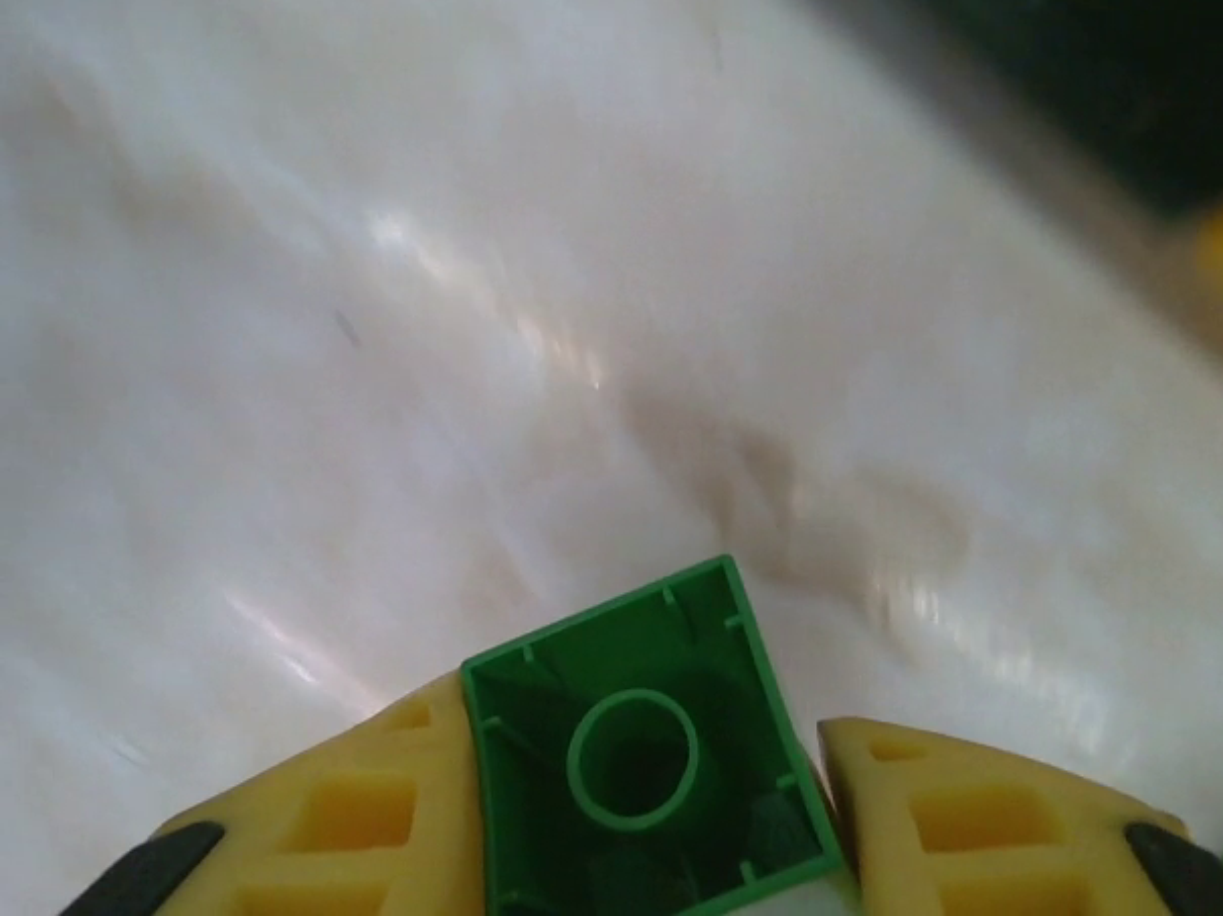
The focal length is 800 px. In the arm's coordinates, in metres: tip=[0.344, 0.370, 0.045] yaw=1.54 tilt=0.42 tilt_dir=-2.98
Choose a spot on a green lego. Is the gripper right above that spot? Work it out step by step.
Green lego: pixel (643, 757)
Where the gripper would land: (652, 739)
Offset right in the picture ≈ -0.001 m
Offset up in the picture ≈ 0.001 m
Picture right, in the arm's axes = (cos(yaw), sin(yaw)) = (cos(1.54), sin(1.54)) = (0.031, 1.000)
Picture up, in the arm's axes = (-sin(yaw), cos(yaw)) = (-1.000, 0.031)
Move = offset right * picture right + offset up * picture up = -0.001 * (0.031, 1.000) + 0.001 * (-1.000, 0.031) = (-0.001, -0.001) m
Goal = tip + move = (0.344, 0.370) + (-0.001, -0.001) = (0.343, 0.369) m
Length of the move = sqrt((-0.001)^2 + (-0.001)^2) = 0.001 m
Lined up (within 0.02 m)? 0.001 < 0.02, so yes
